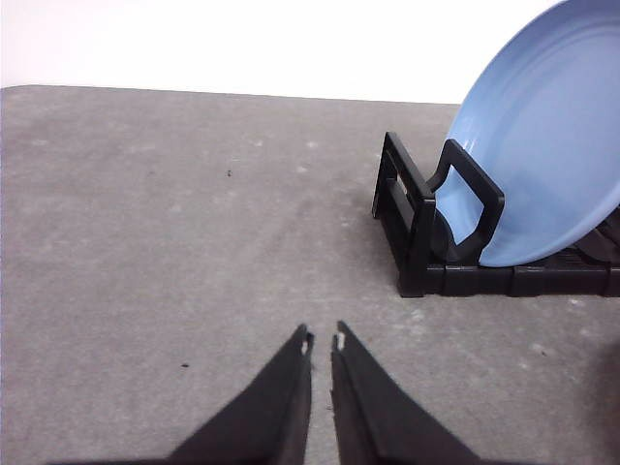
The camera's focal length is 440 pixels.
Locate the blue plate and estimate the distance from the camera (millimetres). It may not be in the frame, in which case answer not visible.
Answer:
[557, 145], 316 mm
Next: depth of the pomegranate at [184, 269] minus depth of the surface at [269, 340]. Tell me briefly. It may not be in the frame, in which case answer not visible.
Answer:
not visible
How far does the surface at [524, 159] lie from the point of view of this shot? Tell me briefly.
Answer:
Somewhere near 347 mm.
